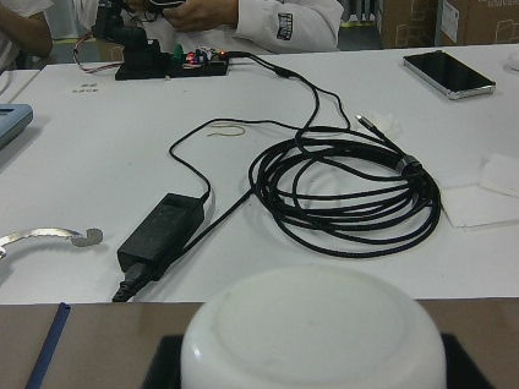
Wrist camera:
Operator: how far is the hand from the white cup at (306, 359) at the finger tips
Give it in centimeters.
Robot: 4.9
